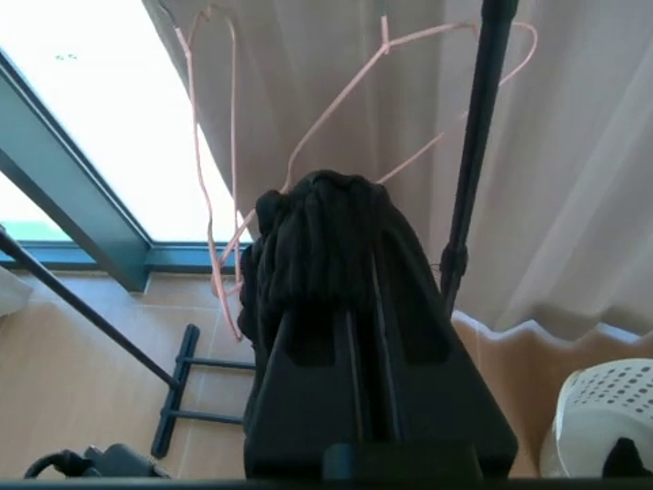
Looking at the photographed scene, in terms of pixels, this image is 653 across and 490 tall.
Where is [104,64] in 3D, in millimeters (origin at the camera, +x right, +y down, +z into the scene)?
(-521, -423, 1017)

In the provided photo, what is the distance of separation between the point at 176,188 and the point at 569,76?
111.1cm

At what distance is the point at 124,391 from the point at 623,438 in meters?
1.445

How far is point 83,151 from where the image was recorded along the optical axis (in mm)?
1266

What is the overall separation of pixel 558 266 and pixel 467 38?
2.211 feet

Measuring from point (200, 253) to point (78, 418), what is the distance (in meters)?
0.653

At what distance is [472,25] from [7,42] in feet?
3.410

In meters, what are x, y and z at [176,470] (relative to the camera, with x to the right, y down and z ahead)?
(-0.430, 0.644, 1.246)

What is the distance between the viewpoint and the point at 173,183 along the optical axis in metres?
1.352

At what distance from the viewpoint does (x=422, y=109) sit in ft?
2.242

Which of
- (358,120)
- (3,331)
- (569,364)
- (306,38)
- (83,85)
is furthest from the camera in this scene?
(3,331)

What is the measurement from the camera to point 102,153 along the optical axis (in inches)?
50.05

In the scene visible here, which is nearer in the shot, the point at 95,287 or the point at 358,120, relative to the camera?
the point at 358,120

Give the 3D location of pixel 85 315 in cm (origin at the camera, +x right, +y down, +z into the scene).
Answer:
(-52.9, 15.4, 95.2)

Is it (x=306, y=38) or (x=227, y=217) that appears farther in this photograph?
(x=227, y=217)

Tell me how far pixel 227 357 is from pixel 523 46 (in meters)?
1.193

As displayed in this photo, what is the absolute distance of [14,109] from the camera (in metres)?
1.042

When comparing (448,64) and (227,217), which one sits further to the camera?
(227,217)

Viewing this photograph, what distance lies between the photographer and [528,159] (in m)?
0.786

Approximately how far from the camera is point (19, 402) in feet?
4.662

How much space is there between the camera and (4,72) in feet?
3.331

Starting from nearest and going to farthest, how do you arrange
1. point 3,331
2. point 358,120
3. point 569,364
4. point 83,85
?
point 358,120
point 83,85
point 569,364
point 3,331

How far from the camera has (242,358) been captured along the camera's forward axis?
141.4 cm
